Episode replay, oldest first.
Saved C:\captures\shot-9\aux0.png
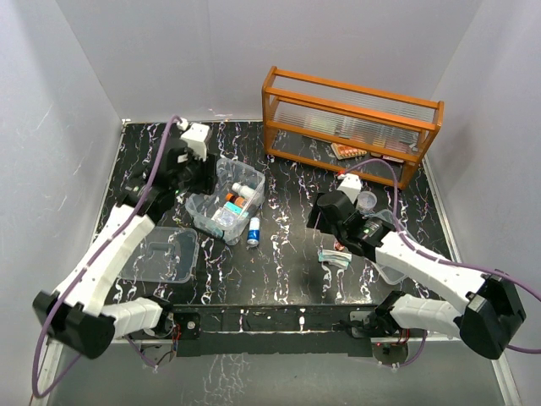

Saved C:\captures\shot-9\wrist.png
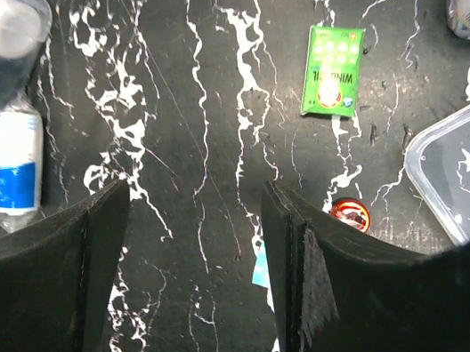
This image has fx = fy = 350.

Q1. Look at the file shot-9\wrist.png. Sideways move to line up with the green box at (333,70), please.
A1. 8.6 cm right

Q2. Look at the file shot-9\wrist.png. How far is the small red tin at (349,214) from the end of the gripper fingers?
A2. around 13.5 cm

